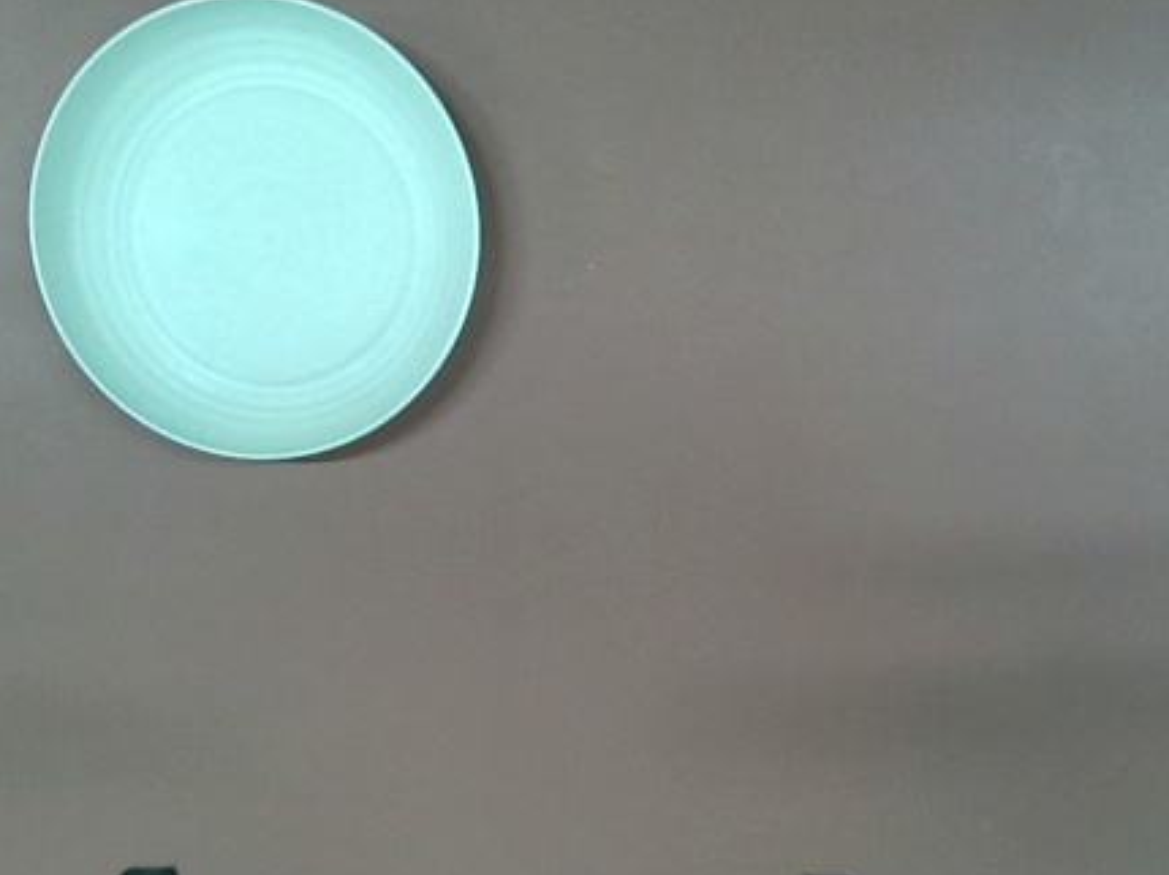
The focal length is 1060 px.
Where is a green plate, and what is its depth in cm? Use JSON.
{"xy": [256, 199], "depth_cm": 54.0}
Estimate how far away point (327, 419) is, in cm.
54.6
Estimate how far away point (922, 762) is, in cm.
57.6
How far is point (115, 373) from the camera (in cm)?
54.4
